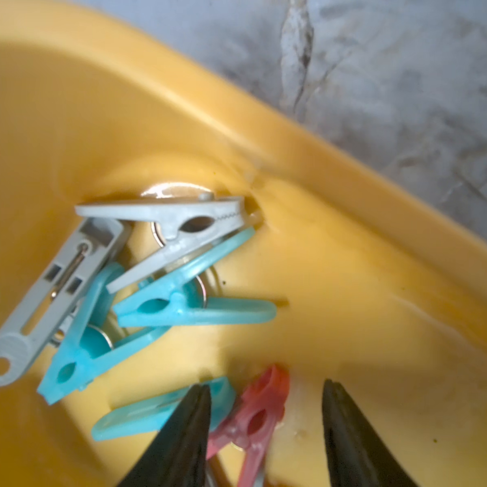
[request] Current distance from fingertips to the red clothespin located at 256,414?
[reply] About 1.2 centimetres.
